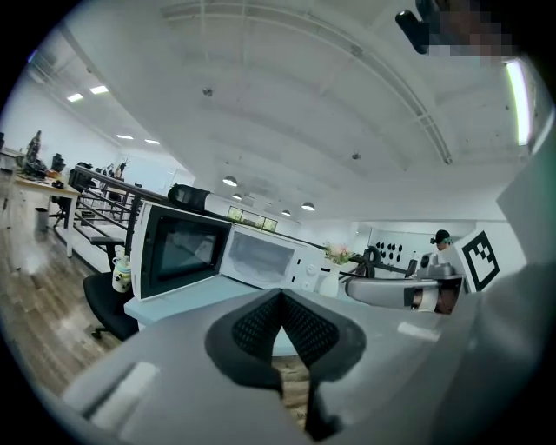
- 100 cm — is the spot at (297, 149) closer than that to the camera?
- nope
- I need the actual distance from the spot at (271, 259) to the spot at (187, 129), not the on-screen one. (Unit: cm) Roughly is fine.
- 369 cm
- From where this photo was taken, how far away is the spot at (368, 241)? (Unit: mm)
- 4491 mm
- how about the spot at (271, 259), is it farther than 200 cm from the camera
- nope
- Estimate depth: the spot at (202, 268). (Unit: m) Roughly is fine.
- 0.44 m
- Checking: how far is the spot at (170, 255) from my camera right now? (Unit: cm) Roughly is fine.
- 29 cm
